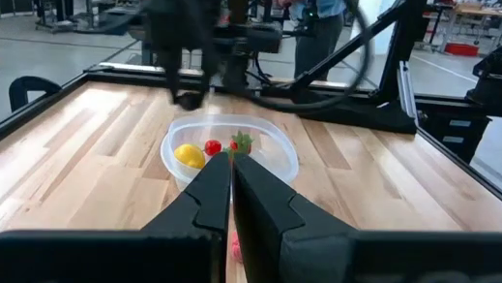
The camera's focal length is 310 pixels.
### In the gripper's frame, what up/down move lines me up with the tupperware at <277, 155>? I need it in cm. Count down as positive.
16.9

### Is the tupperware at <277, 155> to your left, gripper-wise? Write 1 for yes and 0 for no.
0

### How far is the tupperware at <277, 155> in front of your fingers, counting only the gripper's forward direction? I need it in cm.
33.4

